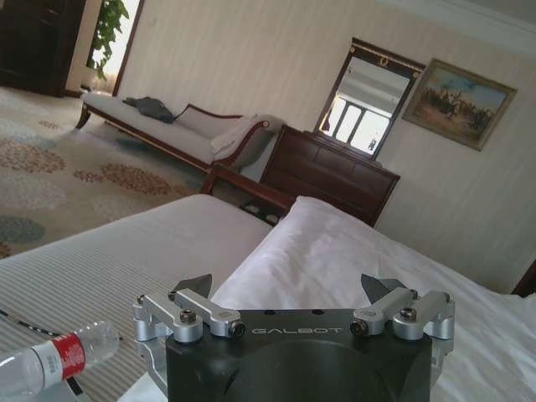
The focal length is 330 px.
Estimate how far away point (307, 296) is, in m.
0.702
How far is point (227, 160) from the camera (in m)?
2.937
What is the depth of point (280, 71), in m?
3.391
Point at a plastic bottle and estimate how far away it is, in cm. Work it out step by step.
Pixel: (50, 361)
Edges: (48, 340), (65, 381)
Size in the image = √((65 − 48)² + (381 − 340)²) = 44 px
Real size ≈ 6.3 cm
Distance from the camera = focal length × real size / size in the image = 330 × 6.3 / 44 = 47.2 cm
